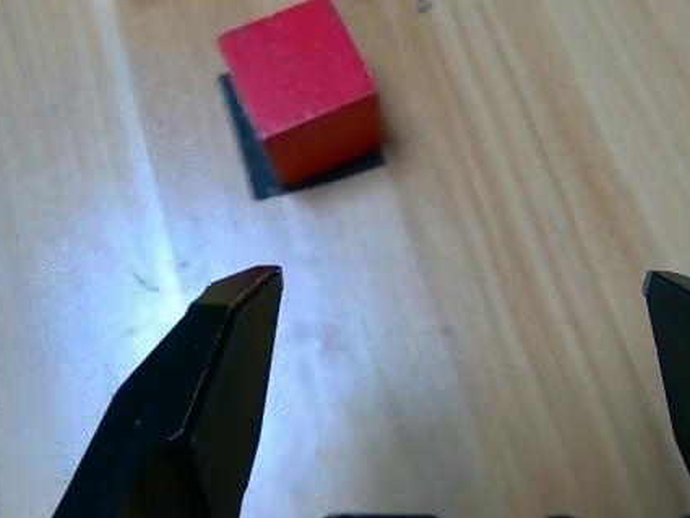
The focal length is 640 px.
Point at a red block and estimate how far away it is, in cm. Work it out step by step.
Position in the image: (306, 85)
Edge pixels: (273, 15), (340, 165)
Span in pixels = √((340 − 273)² + (165 − 15)²) = 164 px
Real span ≈ 5.3 cm
Distance from the camera = focal length × real span ÷ span in pixels = 640 × 5.3 ÷ 164 = 20.7 cm
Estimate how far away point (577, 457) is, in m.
0.204
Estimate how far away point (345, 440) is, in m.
0.204
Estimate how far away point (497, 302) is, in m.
0.218
